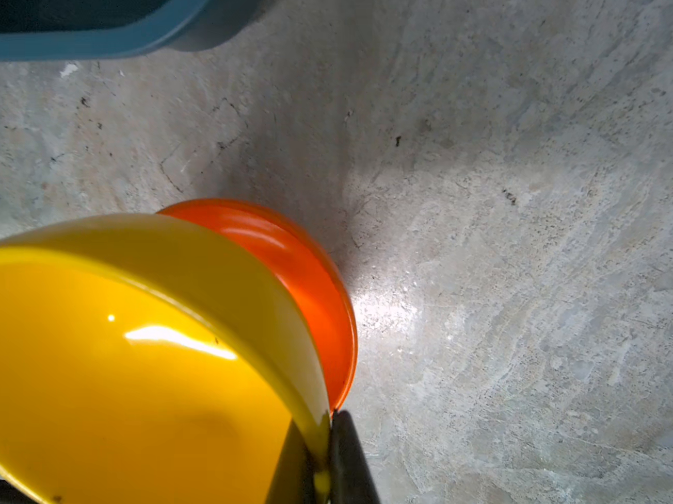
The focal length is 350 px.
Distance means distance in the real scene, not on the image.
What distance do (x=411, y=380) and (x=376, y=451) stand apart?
0.178ft

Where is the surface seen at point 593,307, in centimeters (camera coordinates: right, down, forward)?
(12.9, 2.5, 18.4)

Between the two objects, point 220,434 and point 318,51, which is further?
point 318,51

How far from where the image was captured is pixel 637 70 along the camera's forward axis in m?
0.15

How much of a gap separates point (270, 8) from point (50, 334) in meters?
0.15

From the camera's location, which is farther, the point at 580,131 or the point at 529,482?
the point at 529,482

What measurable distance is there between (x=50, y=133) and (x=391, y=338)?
0.23m

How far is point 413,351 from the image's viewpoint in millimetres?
203

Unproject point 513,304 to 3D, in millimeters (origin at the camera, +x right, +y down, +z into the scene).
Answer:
(92, 25, 188)

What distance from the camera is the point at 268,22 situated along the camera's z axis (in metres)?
0.16

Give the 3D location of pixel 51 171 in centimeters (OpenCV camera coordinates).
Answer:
(-16.9, -4.5, 19.6)

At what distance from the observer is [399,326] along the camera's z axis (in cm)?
20.0

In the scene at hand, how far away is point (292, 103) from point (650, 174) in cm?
16.7

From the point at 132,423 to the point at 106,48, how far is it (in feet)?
0.41

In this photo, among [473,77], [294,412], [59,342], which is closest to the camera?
[294,412]

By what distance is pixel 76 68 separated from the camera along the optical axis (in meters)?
0.18

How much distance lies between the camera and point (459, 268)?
18.6 cm

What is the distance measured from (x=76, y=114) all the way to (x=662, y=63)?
285 mm

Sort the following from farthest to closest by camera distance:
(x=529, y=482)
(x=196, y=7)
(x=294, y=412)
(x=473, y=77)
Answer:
(x=529, y=482), (x=473, y=77), (x=196, y=7), (x=294, y=412)

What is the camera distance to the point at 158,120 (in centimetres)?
18.0

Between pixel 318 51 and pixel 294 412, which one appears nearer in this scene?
pixel 294 412

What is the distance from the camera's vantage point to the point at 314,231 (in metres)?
0.19

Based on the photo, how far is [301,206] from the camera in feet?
0.61
